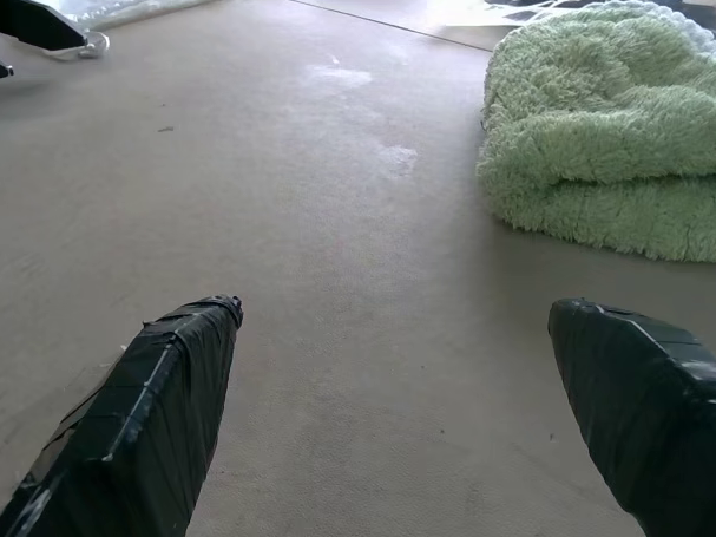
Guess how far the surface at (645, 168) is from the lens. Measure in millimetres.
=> 160 mm
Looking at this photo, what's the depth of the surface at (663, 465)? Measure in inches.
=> 2.6 in
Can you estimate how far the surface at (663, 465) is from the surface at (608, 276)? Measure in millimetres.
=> 109 mm
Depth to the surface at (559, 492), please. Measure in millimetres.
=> 113 mm
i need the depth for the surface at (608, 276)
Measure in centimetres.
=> 16.2 cm
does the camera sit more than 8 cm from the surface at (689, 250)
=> yes
